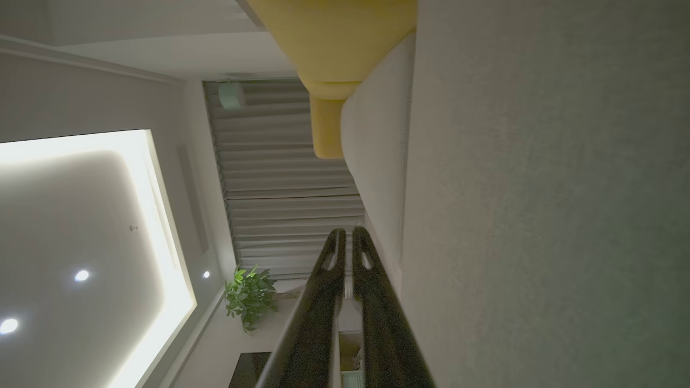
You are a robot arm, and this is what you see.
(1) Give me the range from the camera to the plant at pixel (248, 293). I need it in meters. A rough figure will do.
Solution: 3.4
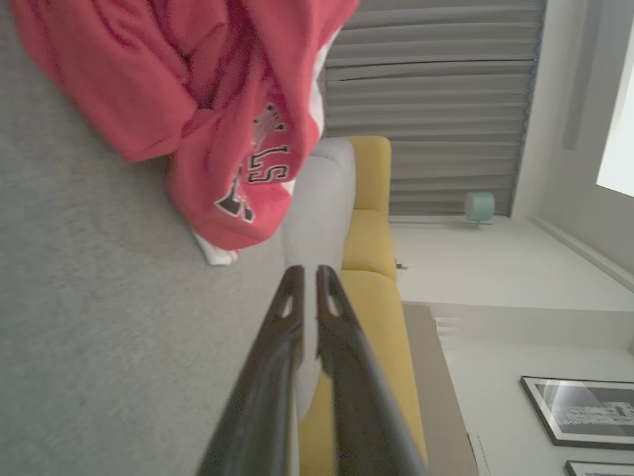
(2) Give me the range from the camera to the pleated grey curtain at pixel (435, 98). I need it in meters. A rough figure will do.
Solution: 3.4
